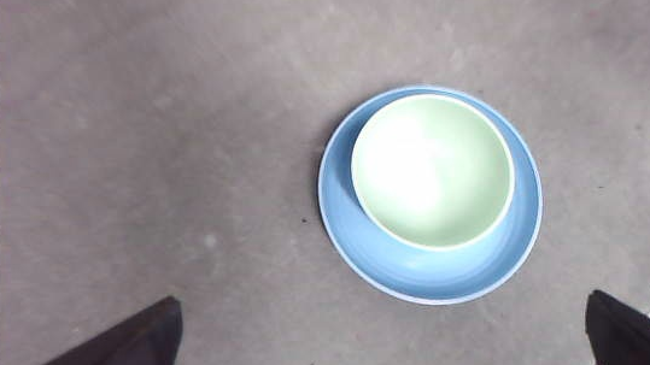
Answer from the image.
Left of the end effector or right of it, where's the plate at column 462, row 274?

Right.

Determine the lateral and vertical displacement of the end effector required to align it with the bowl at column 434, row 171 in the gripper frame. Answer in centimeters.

Right: 4.3 centimeters, down: 9.9 centimeters.

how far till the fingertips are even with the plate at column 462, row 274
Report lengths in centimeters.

31.0 centimeters.

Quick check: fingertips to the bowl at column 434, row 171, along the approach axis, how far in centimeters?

36.6 centimeters.

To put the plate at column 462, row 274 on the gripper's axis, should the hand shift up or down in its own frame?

Down.

